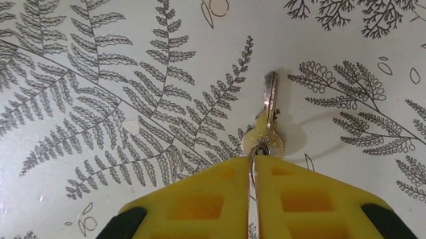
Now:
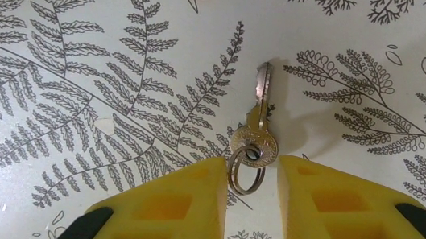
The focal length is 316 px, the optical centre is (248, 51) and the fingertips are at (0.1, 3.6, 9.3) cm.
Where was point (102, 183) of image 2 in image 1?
[127, 178]
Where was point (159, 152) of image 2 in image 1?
[178, 150]
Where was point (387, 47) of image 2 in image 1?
[379, 59]
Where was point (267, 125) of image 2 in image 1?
[274, 127]
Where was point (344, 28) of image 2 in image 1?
[340, 42]
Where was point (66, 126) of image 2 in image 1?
[97, 127]
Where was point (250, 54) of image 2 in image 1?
[258, 64]
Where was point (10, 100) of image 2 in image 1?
[50, 103]
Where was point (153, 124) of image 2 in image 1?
[173, 125]
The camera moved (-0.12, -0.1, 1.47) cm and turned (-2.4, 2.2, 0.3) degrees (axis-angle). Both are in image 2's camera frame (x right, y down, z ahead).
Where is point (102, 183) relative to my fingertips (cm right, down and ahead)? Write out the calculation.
In image 1: (127, 178)
Lens distortion: small
Corrected for the turn = (127, 178) rotated by (2.4, -2.2, -0.3) degrees = (116, 165)
Parallax in y = 165 - 183 = -18 px
Pixels from centre = 165 - 51 = 114 px
Depth = (focal length * move down - pixels from centre * move ahead) / parallax = (316 * (-0.1) - 114 * 1.47) / (-18) = (-31.6 - 167.58) / (-18) = -199.18 / (-18) = 11.1 cm
Right of the camera = (x - centre x) * depth / focal length = (102 - 248) * 11.1 / 316 = -5.1 cm
Down from the camera = (y - centre y) * depth / focal length = (183 - 51) * 11.1 / 316 = 4.6 cm
From the fingertips = (right, down, depth) - fingertips = (-5.1, 4.6, 11.1) - (0.1, 3.6, 9.3) = (-5.2, 1.0, 1.8) cm
Would the fingertips close on that exact spot? no
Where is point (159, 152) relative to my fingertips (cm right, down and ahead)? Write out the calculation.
In image 1: (178, 150)
Lens distortion: small
Corrected for the turn = (178, 150) rotated by (2.4, -2.2, -0.3) degrees = (167, 137)
Parallax in y = 137 - 152 = -15 px
Pixels from centre = 137 - 51 = 86 px
Depth = (focal length * move down - pixels from centre * move ahead) / parallax = (316 * (-0.1) - 86 * 1.47) / (-15) = (-31.6 - 126.42) / (-15) = -158.02 / (-15) = 10.5 cm
Right of the camera = (x - centre x) * depth / focal length = (159 - 248) * 10.5 / 316 = -3.0 cm
Down from the camera = (y - centre y) * depth / focal length = (152 - 51) * 10.5 / 316 = 3.4 cm
From the fingertips = (right, down, depth) - fingertips = (-3.0, 3.4, 10.5) - (0.1, 3.6, 9.3) = (-3.1, -0.2, 1.2) cm
Would the fingertips close on that exact spot? maybe
